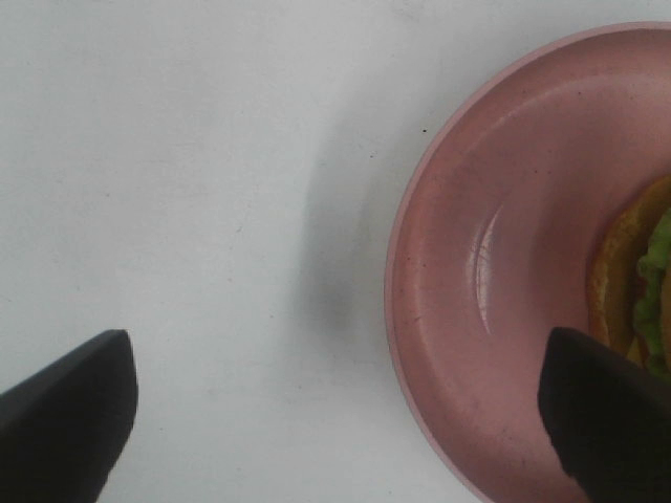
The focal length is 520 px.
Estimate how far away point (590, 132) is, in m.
0.228
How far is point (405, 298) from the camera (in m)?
0.226
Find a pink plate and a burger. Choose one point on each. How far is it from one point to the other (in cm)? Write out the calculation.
Pink plate: pixel (520, 182), depth ≈ 22.9 cm
Burger: pixel (627, 278), depth ≈ 20.1 cm
Gap in the image plane ≈ 5.0 cm
Depth gap = 22.9 - 20.1 = 2.8 cm
Straight-line distance = √(gap in the image plane² + depth gap²) = √(5.0² + 2.8²) = 5.7 cm
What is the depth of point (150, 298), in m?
0.231
